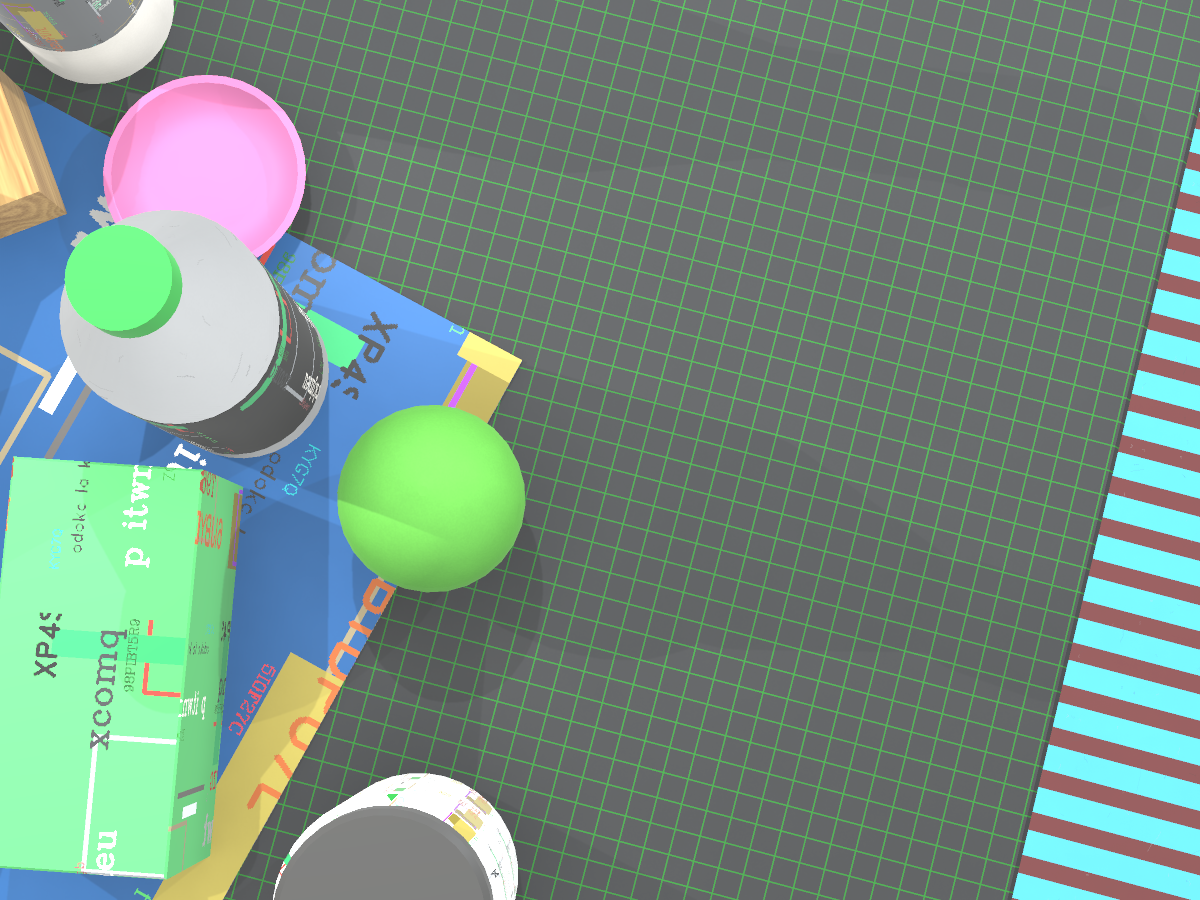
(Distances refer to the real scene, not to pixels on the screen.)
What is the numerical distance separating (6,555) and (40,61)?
0.662ft

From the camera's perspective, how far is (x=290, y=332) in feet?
2.036

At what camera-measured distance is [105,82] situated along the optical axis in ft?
2.368

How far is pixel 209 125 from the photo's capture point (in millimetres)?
715

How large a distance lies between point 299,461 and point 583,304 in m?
0.122

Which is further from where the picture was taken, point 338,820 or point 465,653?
point 465,653

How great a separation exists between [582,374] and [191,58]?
0.194 m

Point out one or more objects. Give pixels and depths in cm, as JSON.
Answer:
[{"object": "ball", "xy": [431, 498], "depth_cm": 63.8}, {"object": "bowl", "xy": [208, 158], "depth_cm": 71.4}]

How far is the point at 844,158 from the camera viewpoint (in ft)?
2.362

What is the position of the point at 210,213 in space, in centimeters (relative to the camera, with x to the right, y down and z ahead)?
(-14.7, -8.9, 71.2)

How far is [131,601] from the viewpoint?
2.065 ft

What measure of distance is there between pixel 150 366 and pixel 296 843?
157 millimetres

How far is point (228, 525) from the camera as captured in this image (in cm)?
68.2

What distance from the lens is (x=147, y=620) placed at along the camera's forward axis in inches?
24.75

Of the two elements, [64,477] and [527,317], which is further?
[527,317]

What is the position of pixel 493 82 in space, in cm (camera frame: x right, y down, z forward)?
(-4.1, -14.1, 72.3)

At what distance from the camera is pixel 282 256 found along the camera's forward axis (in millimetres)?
714
